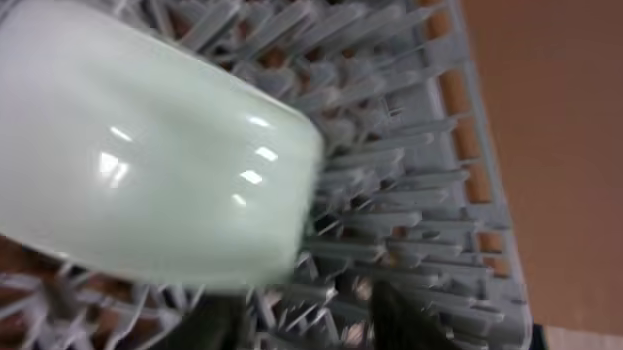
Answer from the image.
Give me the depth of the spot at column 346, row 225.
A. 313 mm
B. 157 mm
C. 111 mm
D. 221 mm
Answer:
A
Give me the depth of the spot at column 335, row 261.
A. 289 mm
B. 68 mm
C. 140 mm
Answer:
A
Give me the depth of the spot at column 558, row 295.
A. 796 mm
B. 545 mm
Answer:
B
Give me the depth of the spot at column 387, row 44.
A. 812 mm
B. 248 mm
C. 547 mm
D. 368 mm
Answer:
D
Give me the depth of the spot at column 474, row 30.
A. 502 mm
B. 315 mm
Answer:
A
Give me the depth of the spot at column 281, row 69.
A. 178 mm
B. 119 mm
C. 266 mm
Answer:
C
